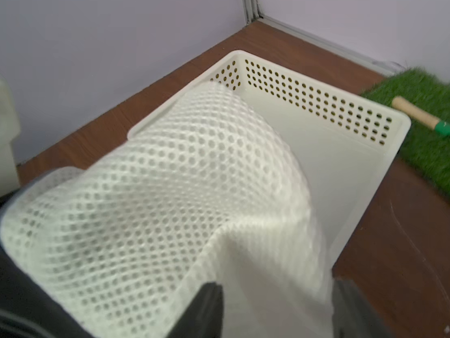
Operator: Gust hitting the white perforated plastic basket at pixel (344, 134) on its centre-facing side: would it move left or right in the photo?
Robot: right
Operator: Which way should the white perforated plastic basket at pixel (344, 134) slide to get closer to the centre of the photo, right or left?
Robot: left
